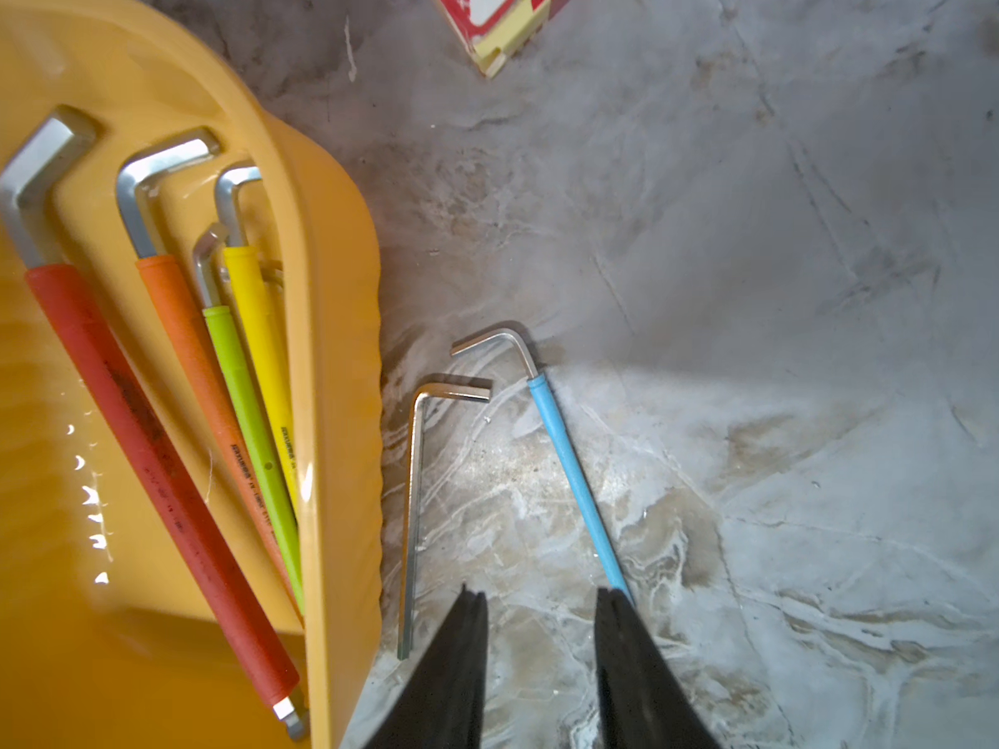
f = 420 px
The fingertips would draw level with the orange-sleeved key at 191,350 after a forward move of 83 millimetres.
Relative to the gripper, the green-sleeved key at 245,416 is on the left.
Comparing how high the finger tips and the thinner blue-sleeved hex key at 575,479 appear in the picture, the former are lower.
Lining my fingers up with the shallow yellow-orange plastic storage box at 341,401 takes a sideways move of 59 millimetres left.
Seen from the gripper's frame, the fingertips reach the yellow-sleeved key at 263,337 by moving 105 millimetres left, 29 millimetres up and 81 millimetres forward.
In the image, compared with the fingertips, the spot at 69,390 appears higher.
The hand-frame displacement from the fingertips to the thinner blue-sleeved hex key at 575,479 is 12 millimetres right, 23 millimetres down and 70 millimetres forward.
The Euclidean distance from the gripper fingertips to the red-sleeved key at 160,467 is 164 millimetres.
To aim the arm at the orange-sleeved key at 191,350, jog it 136 millimetres left and 23 millimetres up.
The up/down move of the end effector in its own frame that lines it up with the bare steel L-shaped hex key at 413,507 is 40 millimetres down.
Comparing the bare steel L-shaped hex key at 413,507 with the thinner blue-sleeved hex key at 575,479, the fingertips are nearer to the thinner blue-sleeved hex key.
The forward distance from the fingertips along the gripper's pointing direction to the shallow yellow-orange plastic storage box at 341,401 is 41 millimetres.
